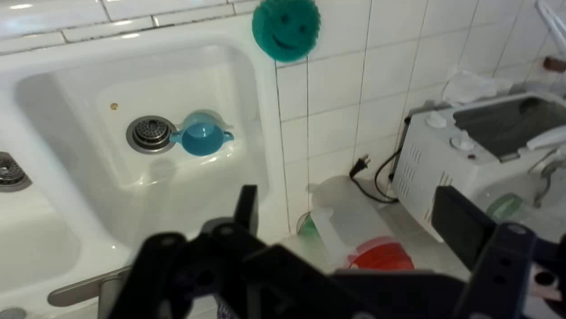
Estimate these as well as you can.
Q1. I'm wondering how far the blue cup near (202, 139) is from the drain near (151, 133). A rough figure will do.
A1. 5 in

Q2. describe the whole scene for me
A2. The camera looks at a kitchen area with a white double sink on the left and white tiles running across the top. A blue cup sits by a drain, and a round teal smiley-face item is near the sink's edge. On the right is a white appliance with knobs, near a black plug and cord and a red item, with the dark gripper along the bottom.

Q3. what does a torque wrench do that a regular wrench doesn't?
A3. It lets you tighten a fastener to a specific torque.

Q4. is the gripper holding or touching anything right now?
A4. No, the gripper doesn't appear to be holding anything.

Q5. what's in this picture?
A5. A wrist camera view of a white double sink with a blue cup in one basin, beside a tiled wall and a white countertop appliance.

